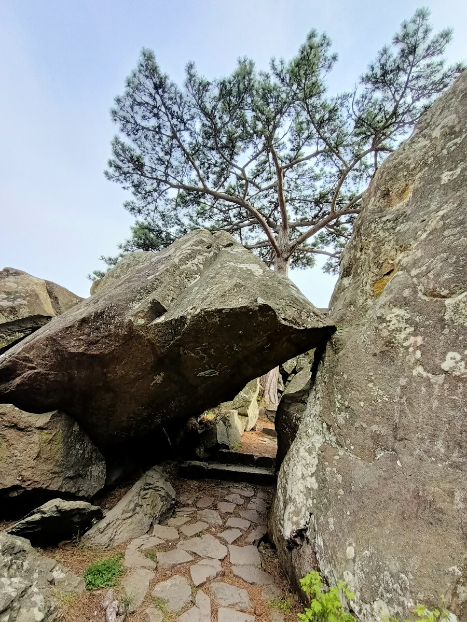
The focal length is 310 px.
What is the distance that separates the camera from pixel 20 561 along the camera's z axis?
2.62 meters

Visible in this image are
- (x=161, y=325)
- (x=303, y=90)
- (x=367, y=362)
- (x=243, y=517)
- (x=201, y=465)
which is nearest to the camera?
(x=367, y=362)

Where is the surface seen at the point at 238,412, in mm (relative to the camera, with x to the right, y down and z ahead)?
(166, 3083, 9383)

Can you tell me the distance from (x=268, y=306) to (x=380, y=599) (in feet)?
7.77

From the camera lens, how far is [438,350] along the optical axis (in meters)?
2.51

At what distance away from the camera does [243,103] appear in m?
9.44

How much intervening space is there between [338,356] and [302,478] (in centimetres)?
128

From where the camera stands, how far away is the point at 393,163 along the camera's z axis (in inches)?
159

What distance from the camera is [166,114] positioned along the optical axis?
977 centimetres

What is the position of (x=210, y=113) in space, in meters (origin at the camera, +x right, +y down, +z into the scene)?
(-0.72, -6.12, 9.57)

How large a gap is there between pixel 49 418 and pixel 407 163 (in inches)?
217

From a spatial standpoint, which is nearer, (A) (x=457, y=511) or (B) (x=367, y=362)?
(A) (x=457, y=511)

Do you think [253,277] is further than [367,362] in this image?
Yes

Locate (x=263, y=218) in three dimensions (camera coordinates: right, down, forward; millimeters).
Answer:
(1033, -3190, 10695)

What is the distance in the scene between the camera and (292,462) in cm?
318

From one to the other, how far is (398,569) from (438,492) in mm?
563

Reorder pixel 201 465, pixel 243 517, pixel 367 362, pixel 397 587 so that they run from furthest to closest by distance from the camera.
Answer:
1. pixel 201 465
2. pixel 243 517
3. pixel 367 362
4. pixel 397 587

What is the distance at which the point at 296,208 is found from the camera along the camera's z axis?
12.3 metres

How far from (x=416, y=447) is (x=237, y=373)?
7.22 feet

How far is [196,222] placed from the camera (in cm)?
1174

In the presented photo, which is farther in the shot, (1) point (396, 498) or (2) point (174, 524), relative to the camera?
(2) point (174, 524)

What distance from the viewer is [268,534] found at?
3559mm

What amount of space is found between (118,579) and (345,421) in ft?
8.56
